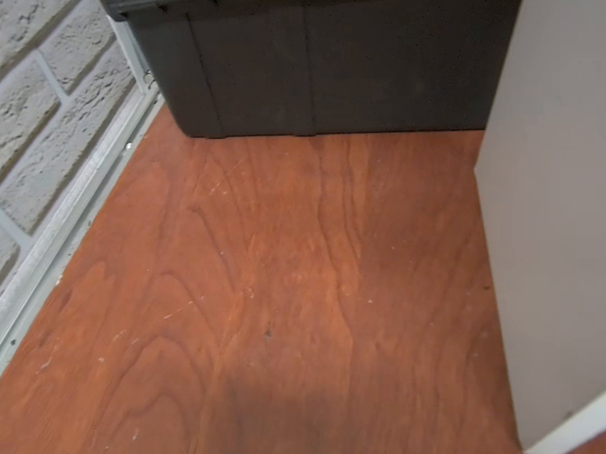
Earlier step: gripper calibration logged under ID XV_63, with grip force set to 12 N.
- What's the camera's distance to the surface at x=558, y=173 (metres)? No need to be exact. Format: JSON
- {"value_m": 0.13}
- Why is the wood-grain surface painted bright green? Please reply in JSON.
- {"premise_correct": false, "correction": "The wood-grain surface is reddish-brown, not bright green."}
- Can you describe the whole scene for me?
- A reddish-brown wood-grain surface with light scratches and specks fills most of the view. A dark grey plastic container sits at the far end, between a grey brick-patterned wall with pale trim on the left and a plain whitish panel on the right. The open area in front of the container is mostly empty.
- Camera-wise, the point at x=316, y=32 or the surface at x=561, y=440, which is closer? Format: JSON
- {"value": "surface at x=561, y=440"}
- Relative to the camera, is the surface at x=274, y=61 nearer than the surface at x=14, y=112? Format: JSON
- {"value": true}
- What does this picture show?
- It shows a scuffed reddish-brown wood-grain surface with a dark plastic bin at the back, a brick-patterned wall on the left and a pale panel on the right.
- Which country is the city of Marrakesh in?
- Marrakesh is in Morocco.
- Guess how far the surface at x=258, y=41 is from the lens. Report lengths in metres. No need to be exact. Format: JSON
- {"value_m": 0.23}
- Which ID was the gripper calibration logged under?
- It was XV_63.
